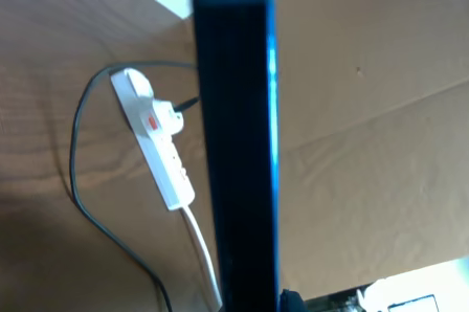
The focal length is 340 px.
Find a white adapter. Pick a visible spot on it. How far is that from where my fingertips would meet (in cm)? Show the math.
Where the fingertips would meet: at (265, 309), depth ≈ 9.5 cm
White adapter: at (155, 120), depth ≈ 45.3 cm
Ahead = object depth - fingertip depth = 45.3 - 9.5 = 35.8 cm
Right of the fingertips ≈ -15.0 cm
Down from the fingertips ≈ -12.5 cm
Total distance = √(ahead² + right² + down²) = √(35.8² + (-15.0)² + (-12.5)²) = 40.8 cm
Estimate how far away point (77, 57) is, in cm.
41.6
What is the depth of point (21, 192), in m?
0.284
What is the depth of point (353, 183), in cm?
88.8
